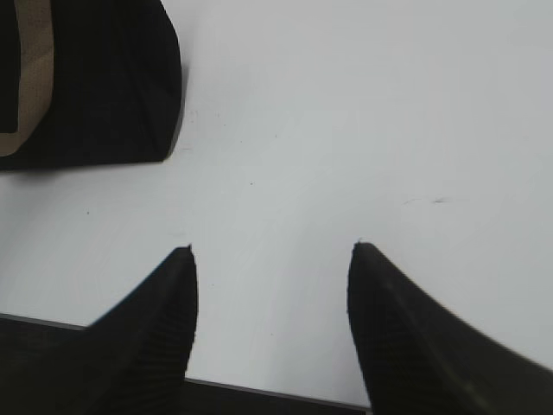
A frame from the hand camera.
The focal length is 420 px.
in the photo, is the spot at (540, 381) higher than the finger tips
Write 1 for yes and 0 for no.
0
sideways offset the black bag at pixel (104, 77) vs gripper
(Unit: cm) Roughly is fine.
14 to the left
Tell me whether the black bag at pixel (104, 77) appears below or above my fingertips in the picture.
above
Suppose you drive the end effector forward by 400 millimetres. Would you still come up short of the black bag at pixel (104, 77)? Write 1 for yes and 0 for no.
0
